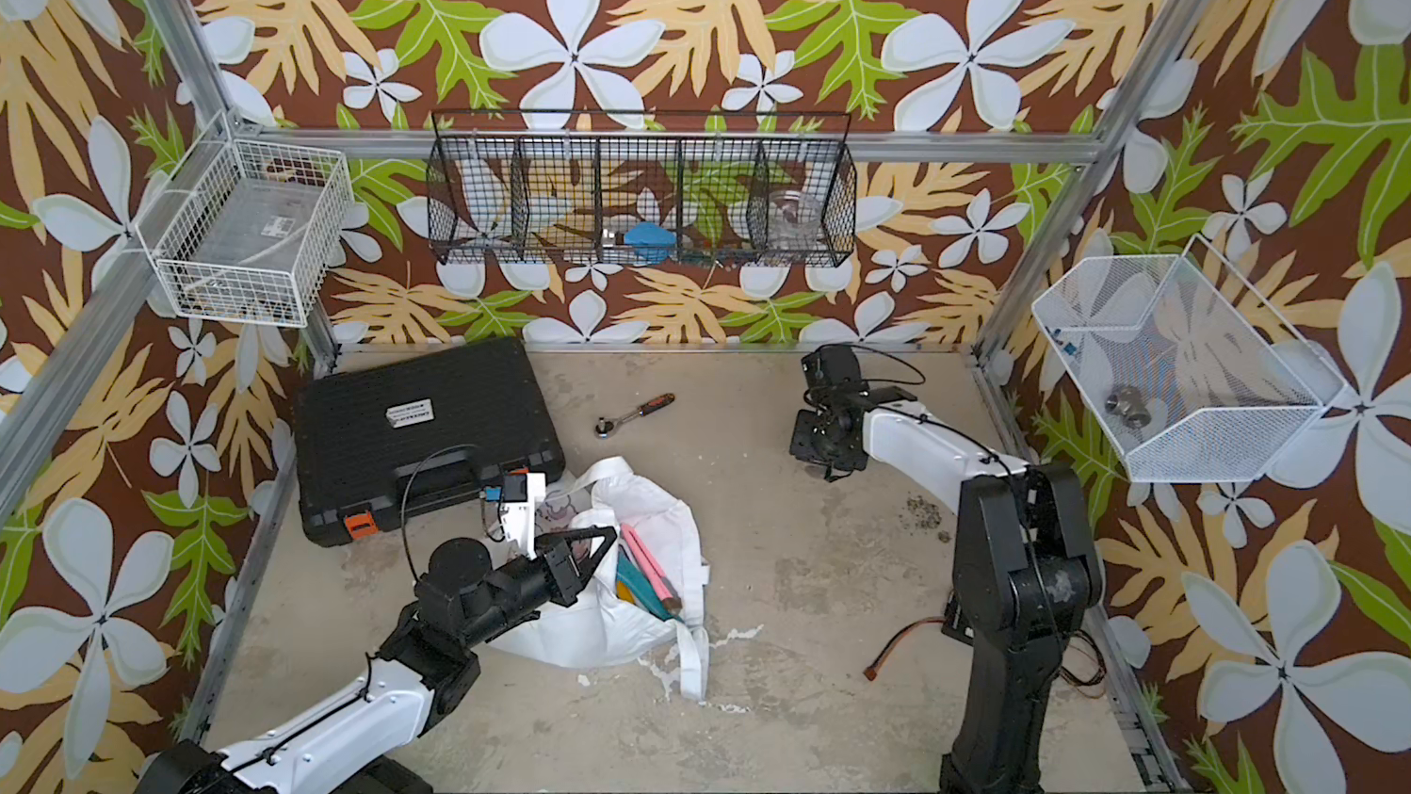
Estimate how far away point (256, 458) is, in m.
1.05
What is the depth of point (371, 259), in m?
1.13
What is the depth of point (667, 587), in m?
0.91
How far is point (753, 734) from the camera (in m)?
0.84
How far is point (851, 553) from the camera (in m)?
0.98
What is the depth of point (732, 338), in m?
1.26
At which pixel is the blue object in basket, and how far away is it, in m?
(653, 242), 0.961 m
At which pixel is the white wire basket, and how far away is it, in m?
(250, 229), 0.865 m
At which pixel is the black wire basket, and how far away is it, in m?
(527, 203), 1.007 m
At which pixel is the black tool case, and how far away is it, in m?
(378, 444), 0.996 m
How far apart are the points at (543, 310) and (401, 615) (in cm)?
66.7
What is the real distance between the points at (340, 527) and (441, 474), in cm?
15.1
